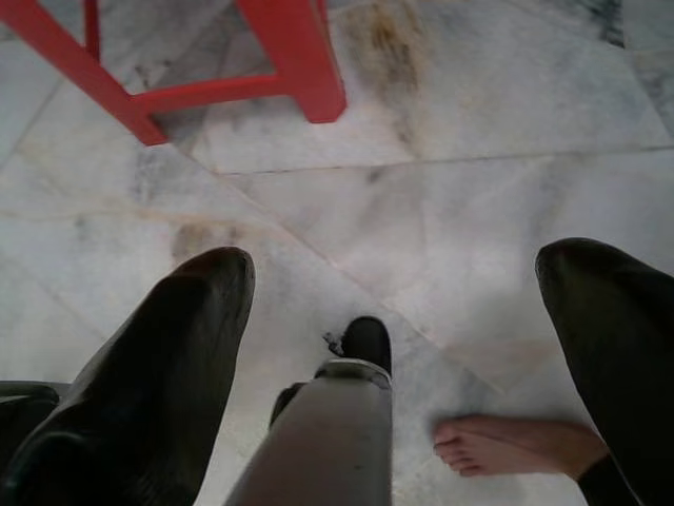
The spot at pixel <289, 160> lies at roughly 66.5 cm from the camera.
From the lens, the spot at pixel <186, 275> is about 7.8 cm away.
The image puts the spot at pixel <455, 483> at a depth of 62.7 cm.
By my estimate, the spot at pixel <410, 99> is 65.0 cm from the camera.
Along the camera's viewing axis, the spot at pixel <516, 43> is 63.9 cm out.
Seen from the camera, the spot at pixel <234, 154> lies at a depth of 67.5 cm.
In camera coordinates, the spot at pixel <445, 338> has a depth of 63.3 cm.
